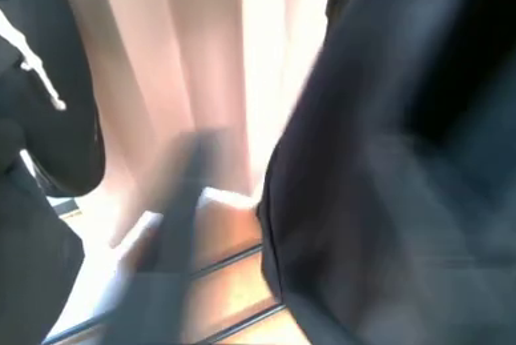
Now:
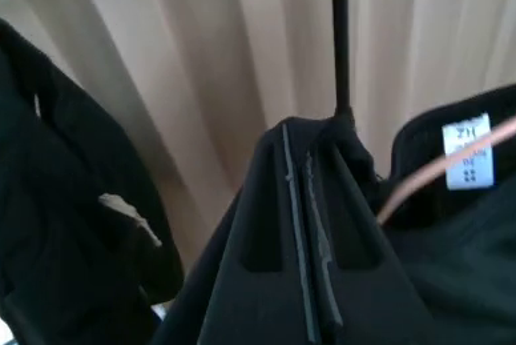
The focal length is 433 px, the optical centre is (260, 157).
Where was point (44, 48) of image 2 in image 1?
out of view
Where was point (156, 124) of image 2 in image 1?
out of view
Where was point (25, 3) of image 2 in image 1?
out of view
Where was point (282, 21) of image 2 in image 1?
out of view
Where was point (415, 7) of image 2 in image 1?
out of view
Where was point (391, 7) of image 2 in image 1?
out of view
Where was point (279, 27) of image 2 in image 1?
out of view
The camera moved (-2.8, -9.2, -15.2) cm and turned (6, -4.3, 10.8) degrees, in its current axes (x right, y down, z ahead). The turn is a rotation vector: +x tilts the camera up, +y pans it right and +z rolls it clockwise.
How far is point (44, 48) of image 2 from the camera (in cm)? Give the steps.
In image 1: out of view, so can't triangulate
Depth by eye: about 61.4 cm
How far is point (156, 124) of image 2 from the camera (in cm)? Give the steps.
In image 1: out of view, so can't triangulate
Depth by eye: about 75.4 cm
